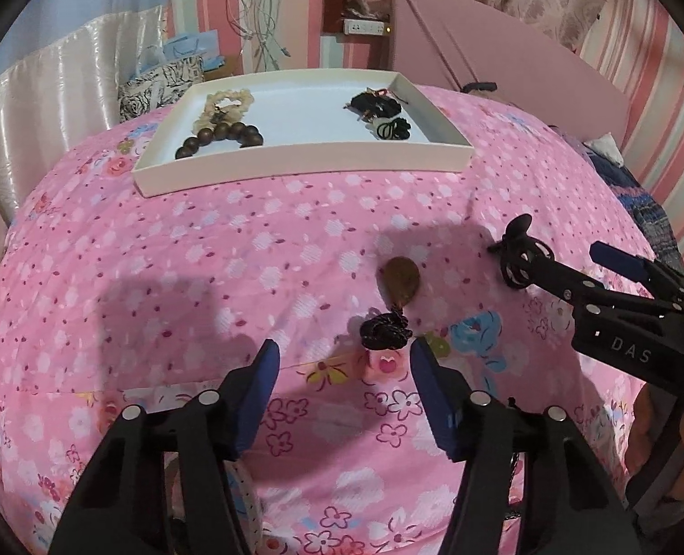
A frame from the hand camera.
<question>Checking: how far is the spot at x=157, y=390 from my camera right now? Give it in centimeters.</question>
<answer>About 13.0 centimeters from the camera.</answer>
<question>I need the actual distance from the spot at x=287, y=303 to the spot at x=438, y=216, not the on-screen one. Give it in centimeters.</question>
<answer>It's about 14.4 centimeters.</answer>
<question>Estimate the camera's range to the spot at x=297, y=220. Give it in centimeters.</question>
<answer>The spot at x=297, y=220 sits about 20.8 centimeters away.</answer>
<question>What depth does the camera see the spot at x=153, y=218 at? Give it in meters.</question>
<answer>Somewhere near 0.204 meters.</answer>
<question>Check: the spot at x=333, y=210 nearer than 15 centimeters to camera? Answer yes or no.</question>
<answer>No.</answer>
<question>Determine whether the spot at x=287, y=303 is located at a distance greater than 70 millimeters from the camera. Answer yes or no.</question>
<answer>Yes.</answer>
